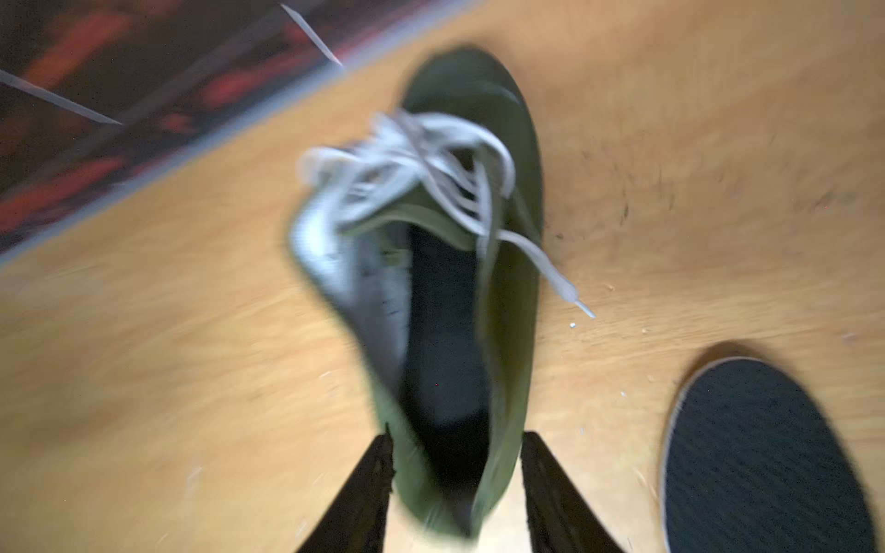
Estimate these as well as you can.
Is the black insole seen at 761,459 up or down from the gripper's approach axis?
down
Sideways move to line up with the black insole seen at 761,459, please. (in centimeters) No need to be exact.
right 15
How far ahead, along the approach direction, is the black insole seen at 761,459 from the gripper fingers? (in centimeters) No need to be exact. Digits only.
3
